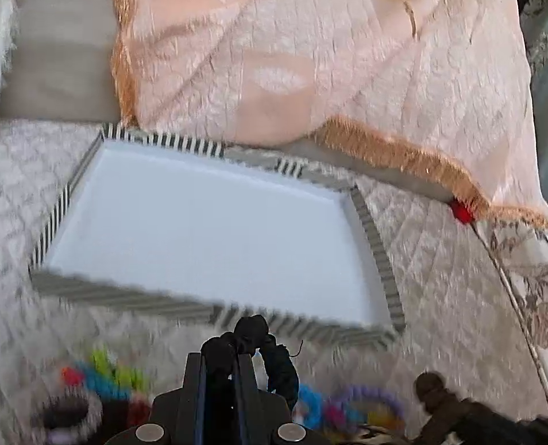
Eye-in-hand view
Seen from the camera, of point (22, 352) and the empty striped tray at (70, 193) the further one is the empty striped tray at (70, 193).
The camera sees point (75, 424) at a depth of 14.8 cm.
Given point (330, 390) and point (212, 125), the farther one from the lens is point (212, 125).
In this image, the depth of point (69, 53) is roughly 41.1 cm.
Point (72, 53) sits 41.3 cm from the camera.
